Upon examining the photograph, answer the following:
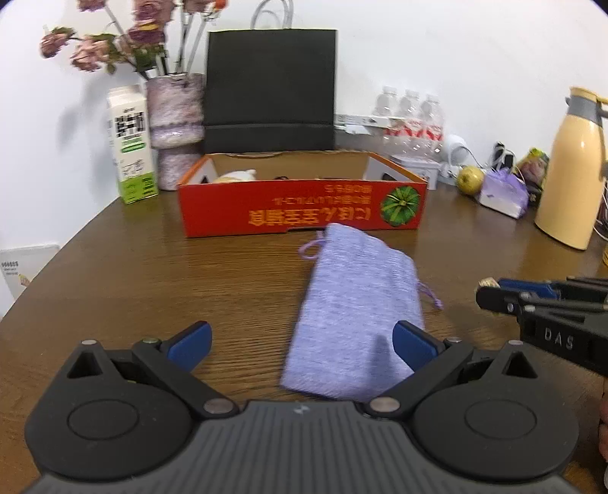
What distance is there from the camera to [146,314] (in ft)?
0.728

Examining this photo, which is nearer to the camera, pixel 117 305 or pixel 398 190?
pixel 117 305

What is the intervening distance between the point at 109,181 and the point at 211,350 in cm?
65.1

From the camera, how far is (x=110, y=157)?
1.870ft

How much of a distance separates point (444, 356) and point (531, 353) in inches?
1.31

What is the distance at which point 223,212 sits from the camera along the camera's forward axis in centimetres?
33.5

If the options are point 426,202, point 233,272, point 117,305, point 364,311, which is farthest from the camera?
point 426,202

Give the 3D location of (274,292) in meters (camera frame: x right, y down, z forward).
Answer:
(-0.026, 0.035, 0.258)

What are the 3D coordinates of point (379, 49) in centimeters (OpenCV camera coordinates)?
(18.5, -49.5, 53.8)

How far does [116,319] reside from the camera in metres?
0.211

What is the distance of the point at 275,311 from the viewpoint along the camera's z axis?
0.775 feet

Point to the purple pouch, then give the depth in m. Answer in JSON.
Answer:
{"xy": [355, 304], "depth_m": 0.185}

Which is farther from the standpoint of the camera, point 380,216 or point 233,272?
point 380,216

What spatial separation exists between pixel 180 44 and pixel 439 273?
68.9cm

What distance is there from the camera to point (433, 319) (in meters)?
0.227

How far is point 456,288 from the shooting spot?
266 millimetres

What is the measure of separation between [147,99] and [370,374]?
1.915 feet

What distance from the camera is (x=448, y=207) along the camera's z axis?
1.604 feet
